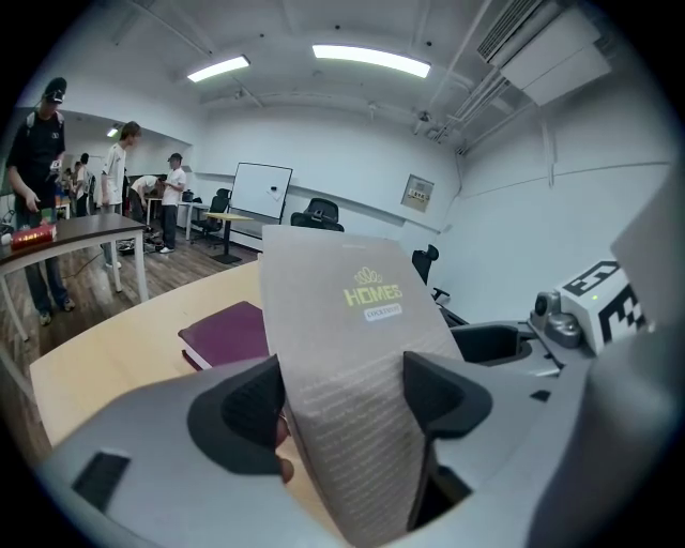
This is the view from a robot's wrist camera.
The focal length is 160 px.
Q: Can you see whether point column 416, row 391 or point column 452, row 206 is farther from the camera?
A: point column 452, row 206
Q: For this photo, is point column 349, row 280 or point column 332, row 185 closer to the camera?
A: point column 349, row 280
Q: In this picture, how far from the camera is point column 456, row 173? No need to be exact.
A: about 2182 mm
